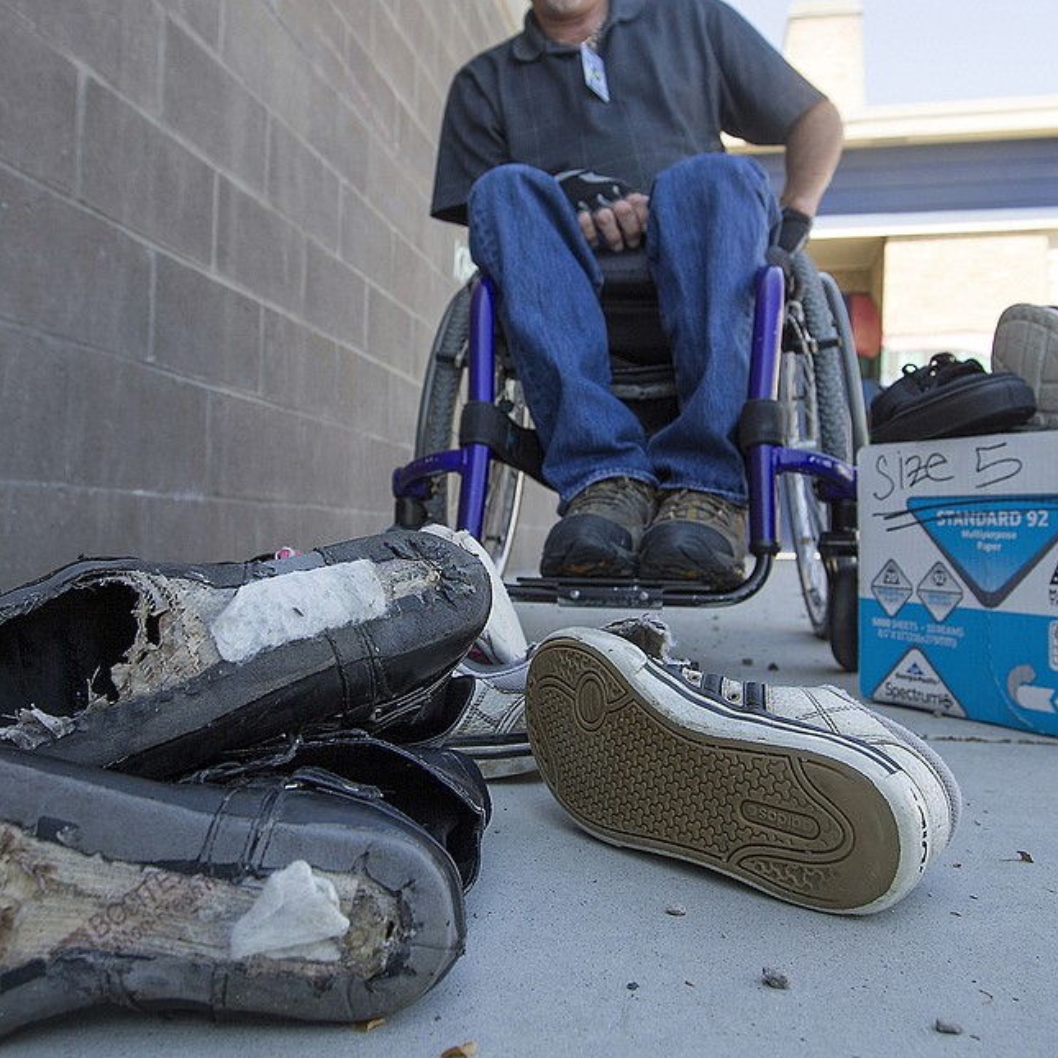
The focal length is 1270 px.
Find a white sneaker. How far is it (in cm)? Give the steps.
Location: (735, 773)
Edge pixels: (529, 697), (942, 847)
Span in pixels = √((942 − 529)² + (847 − 697)²) = 439 px
Physical span ≈ 19.8 cm
Distance from the camera = focal length × physical span / span in pixels = 1270 × 19.8 / 439 = 57.3 cm
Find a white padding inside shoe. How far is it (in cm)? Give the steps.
Location: (297, 607)
Edge pixels: (209, 633), (383, 581)
Span in pixels = √((383 − 209)² + (633 − 581)²) = 182 px
Physical span ≈ 7.4 cm
Distance from the camera = focal length × physical span / span in pixels = 1270 × 7.4 / 182 = 51.6 cm
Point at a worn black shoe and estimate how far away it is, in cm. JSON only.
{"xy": [61, 901], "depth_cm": 42.0}
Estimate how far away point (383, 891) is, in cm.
43.2
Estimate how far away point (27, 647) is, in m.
0.545
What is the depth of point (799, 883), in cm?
55.0
